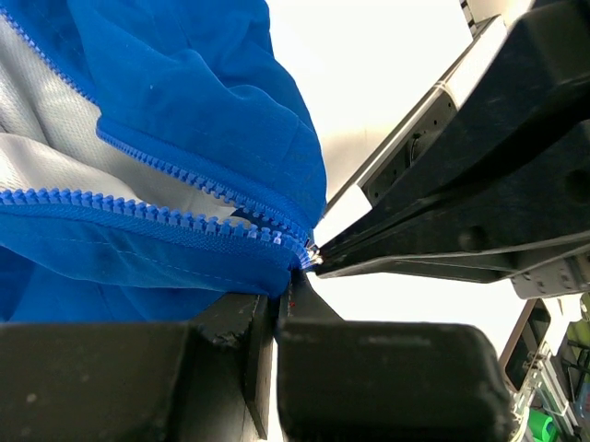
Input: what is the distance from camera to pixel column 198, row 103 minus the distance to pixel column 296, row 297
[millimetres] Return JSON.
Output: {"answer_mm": 26}
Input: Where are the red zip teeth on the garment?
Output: The zip teeth are blue, not red.
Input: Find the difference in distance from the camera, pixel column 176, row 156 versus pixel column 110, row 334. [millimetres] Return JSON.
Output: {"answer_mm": 90}
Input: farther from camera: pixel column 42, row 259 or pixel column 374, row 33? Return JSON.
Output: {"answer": "pixel column 374, row 33"}
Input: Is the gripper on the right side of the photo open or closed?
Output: Closed, or very nearly so.
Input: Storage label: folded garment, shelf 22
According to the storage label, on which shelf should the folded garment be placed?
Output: The folded garment should be placed on shelf 22.
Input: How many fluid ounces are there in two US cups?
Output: There are 16 US fluid ounces in two US cups.
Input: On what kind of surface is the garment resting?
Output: The garment is resting on a white, flat surface.
